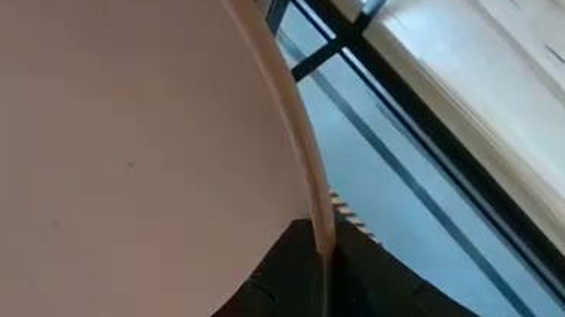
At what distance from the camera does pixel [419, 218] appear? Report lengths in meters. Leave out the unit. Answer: 2.029
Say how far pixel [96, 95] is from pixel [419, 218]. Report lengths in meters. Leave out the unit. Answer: 2.020
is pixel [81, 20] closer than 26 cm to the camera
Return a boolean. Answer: true
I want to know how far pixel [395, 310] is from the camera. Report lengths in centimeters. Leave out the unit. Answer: 6.6
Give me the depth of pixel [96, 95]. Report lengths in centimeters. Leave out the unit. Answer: 12.5
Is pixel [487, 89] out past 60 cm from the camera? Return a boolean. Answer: false
